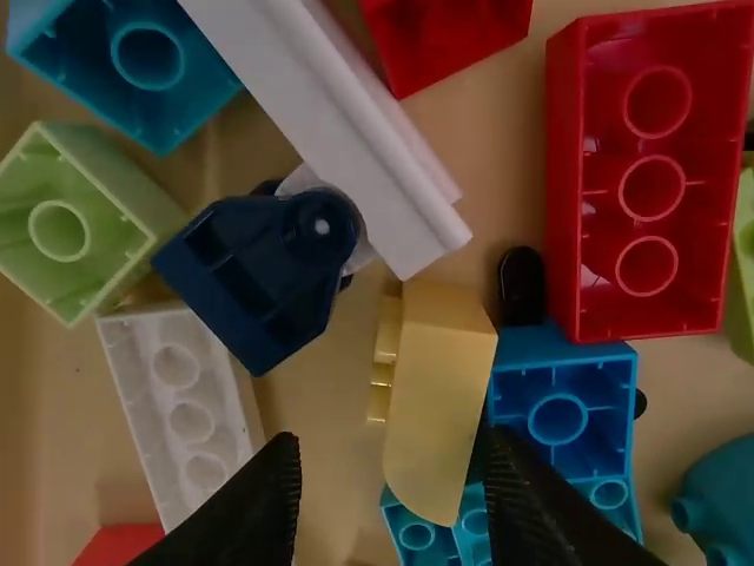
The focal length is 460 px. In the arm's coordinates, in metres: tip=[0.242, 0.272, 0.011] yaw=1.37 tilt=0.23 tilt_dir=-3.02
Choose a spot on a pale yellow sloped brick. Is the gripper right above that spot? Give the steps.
Pale yellow sloped brick: at (443, 382)
Going straight down, the gripper lands at: (392, 428)
Offset right in the image ≈ 0.011 m
Offset up in the image ≈ 0.011 m
Image right, in the arm's axes = (cos(yaw), sin(yaw)) = (cos(1.37), sin(1.37)) = (0.199, 0.980)
Image up, in the arm's axes = (-sin(yaw), cos(yaw)) = (-0.980, 0.199)
Move = offset right · image right + offset up · image up = 0.011 · (0.199, 0.980) + 0.011 · (-0.980, 0.199) = (-0.009, 0.013) m
New position = tip + move = (0.242, 0.272) + (-0.009, 0.013) = (0.233, 0.285) m
Length of the move = √((-0.009)² + 0.013²) = 0.016 m
Lined up (within 0.02 m)? 0.016 < 0.02, so yes
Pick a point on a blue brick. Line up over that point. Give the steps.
Blue brick: at (560, 414)
Going straight down, the gripper lands at: (392, 428)
Offset right in the image ≈ 0.040 m
Offset up in the image ≈ -0.001 m
Image right, in the arm's axes = (cos(yaw), sin(yaw)) = (cos(1.37), sin(1.37)) = (0.199, 0.980)
Image up, in the arm's axes = (-sin(yaw), cos(yaw)) = (-0.980, 0.199)
Move = offset right · image right + offset up · image up = 0.040 · (0.199, 0.980) + (-0.001) · (-0.980, 0.199) = (0.009, 0.039) m
New position = tip + move = (0.242, 0.272) + (0.009, 0.039) = (0.251, 0.311) m
Length of the move = √(0.009² + 0.039²) = 0.040 m
Lined up to begin with (within 0.02 m)? 0.040 ≥ 0.02, so no
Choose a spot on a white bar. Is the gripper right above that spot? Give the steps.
White bar: at (342, 131)
Going straight down, the gripper lands at: (392, 428)
Offset right in the image ≈ -0.008 m
Offset up in the image ≈ 0.063 m
Image right, in the arm's axes = (cos(yaw), sin(yaw)) = (cos(1.37), sin(1.37)) = (0.199, 0.980)
Image up, in the arm's axes = (-sin(yaw), cos(yaw)) = (-0.980, 0.199)
Move = offset right · image right + offset up · image up = -0.008 · (0.199, 0.980) + 0.063 · (-0.980, 0.199) = (-0.063, 0.005) m
New position = tip + move = (0.242, 0.272) + (-0.063, 0.005) = (0.179, 0.277) m
Length of the move = √((-0.063)² + 0.005²) = 0.063 m
Lined up (within 0.02 m)? 0.063 ≥ 0.02, so no
